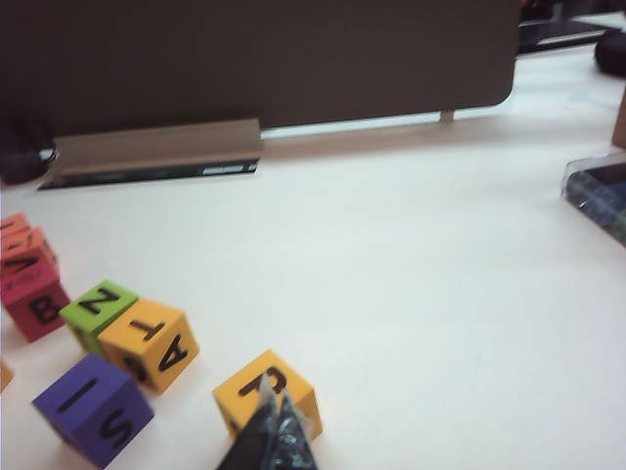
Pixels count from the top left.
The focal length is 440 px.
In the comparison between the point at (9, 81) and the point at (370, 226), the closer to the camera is the point at (370, 226).
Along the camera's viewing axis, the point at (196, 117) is 31 inches out.
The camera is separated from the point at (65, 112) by 31 inches.
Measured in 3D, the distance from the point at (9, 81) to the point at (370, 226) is 26 inches.
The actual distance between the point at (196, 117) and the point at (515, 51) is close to 21 inches.
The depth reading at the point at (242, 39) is 27 inches.
